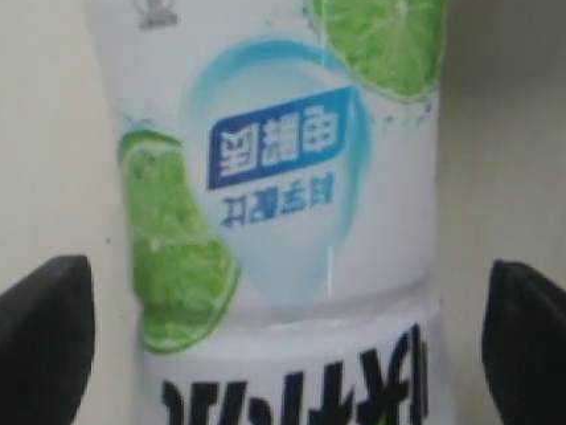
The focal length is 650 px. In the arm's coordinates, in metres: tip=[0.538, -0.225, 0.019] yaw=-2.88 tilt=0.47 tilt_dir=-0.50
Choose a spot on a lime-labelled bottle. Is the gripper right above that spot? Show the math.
Lime-labelled bottle: pixel (281, 148)
Going straight down, the gripper lands at: (298, 305)
Error right in the image ~ 0.004 m
Error up in the image ~ 0.030 m
Image right, in the arm's axes = (cos(yaw), sin(yaw)) = (cos(-2.88), sin(-2.88)) = (-0.966, -0.259)
Image up, in the arm's axes = (-sin(yaw), cos(yaw)) = (0.259, -0.966)
Move = error right * image right + error up * image up = 0.004 * (-0.966, -0.259) + 0.030 * (0.259, -0.966) = (0.004, -0.030) m
New position = tip + move = (0.538, -0.225) + (0.004, -0.030) = (0.542, -0.255) m
Length of the move = sqrt(0.004**2 + (-0.030)**2) = 0.030 m
Lined up (within 0.02 m)? 0.030 >= 0.02, so no
